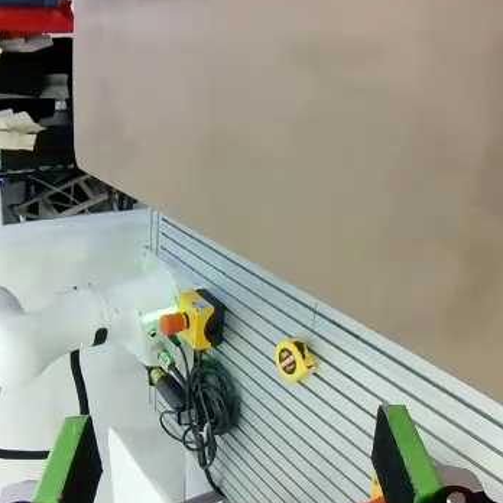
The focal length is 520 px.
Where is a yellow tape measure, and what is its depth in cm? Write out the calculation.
Pixel: (295, 362)
Endpoints: (284, 342), (303, 376)
Size in pixels = √((303 - 284)² + (376 - 342)²) = 39 px
Actual size ≈ 5.6 cm
Distance from the camera = focal length × actual size / size in pixels = 520 × 5.6 / 39 = 74.7 cm
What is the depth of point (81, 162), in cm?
100.8
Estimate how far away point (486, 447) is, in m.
0.491
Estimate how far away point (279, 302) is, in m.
0.770
